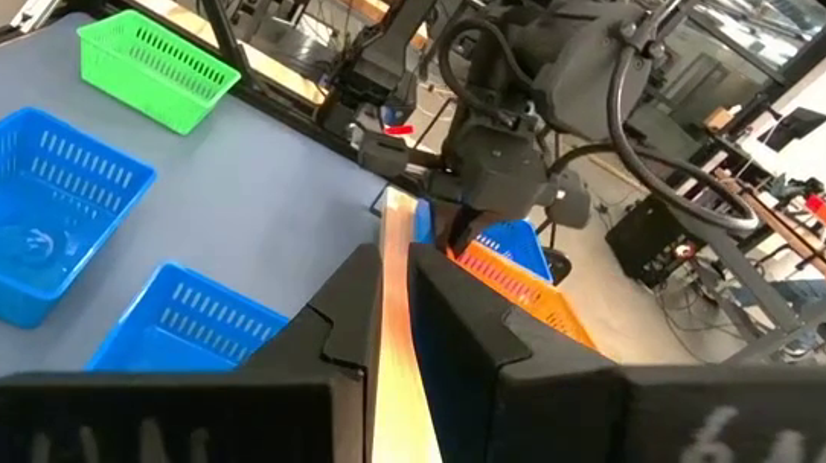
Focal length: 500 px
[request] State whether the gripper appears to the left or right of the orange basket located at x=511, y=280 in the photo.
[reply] left
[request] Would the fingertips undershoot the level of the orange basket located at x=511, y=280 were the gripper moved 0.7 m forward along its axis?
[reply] no
